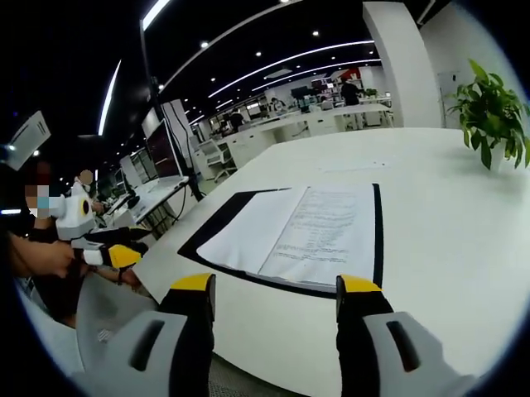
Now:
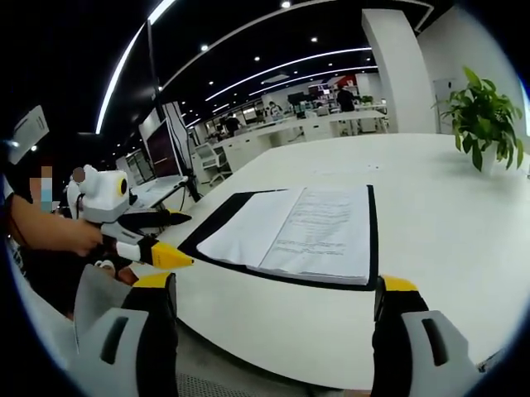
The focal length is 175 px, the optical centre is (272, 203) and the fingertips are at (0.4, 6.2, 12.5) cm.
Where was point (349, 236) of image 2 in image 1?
[354, 241]
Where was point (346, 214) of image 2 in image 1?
[351, 216]
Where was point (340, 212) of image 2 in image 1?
[345, 215]
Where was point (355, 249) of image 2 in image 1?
[359, 255]
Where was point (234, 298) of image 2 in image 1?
[233, 306]
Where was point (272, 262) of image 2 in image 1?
[272, 269]
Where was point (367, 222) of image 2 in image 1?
[372, 224]
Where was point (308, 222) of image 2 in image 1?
[310, 225]
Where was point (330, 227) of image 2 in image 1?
[333, 230]
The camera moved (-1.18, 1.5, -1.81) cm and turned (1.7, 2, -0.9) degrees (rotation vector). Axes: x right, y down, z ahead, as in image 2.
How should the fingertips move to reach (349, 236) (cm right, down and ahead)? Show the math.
In image 1: (354, 241)
Lens distortion: too large to triangulate
Depth by eye: about 28.4 cm
Right of the camera: about 13.7 cm
Down from the camera: about 5.9 cm
Offset = (right, down, depth) - fingertips = (13.7, 5.9, 28.4) - (0.4, 6.2, 12.5) = (13.3, -0.3, 15.9) cm
Would closing now pinch that exact spot? no
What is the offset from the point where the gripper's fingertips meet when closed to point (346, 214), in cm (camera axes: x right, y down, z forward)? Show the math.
In image 1: (351, 216)
Lens distortion: small
Without the rotation = (351, 216) rotated by (-1.7, -2, 0.9) degrees = (344, 222)
Disparity in y = 222 - 214 = 8 px, too small to triangulate
Depth by eye: about 34.1 cm
Right of the camera: about 15.5 cm
Down from the camera: about 2.4 cm
Offset = (right, down, depth) - fingertips = (15.5, 2.4, 34.1) - (0.4, 6.2, 12.5) = (15.1, -3.8, 21.6) cm
Would closing now pinch that exact spot? no
